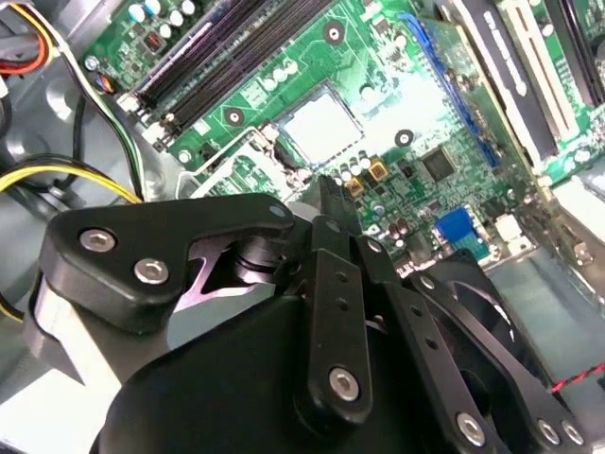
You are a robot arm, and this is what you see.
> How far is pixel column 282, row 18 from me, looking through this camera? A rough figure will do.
8 inches or so.
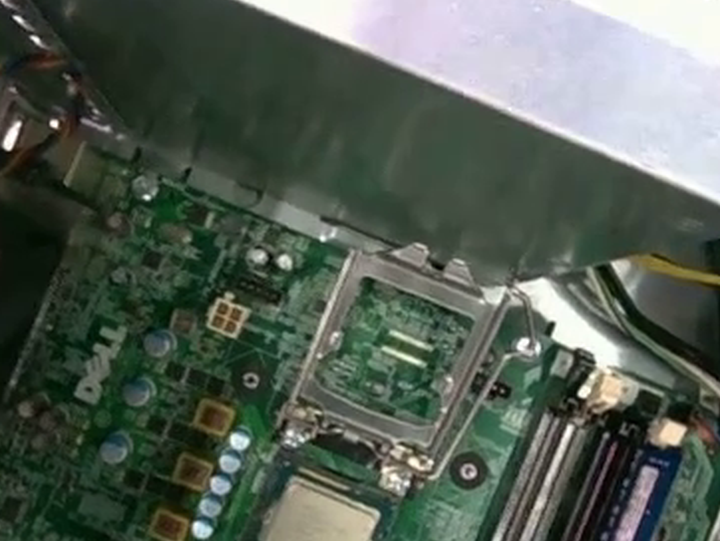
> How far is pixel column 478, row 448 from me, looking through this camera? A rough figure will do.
10 inches or so.
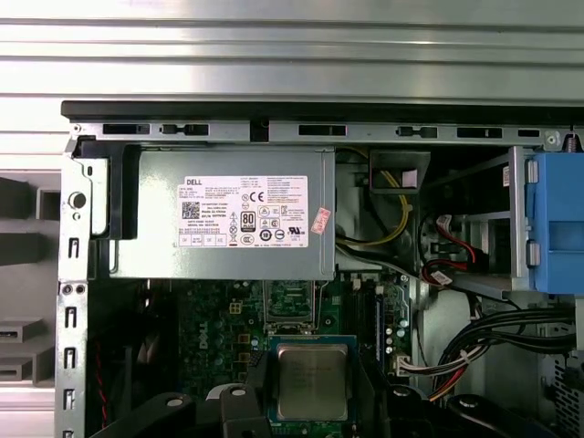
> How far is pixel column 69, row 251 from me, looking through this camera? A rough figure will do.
8 inches or so.
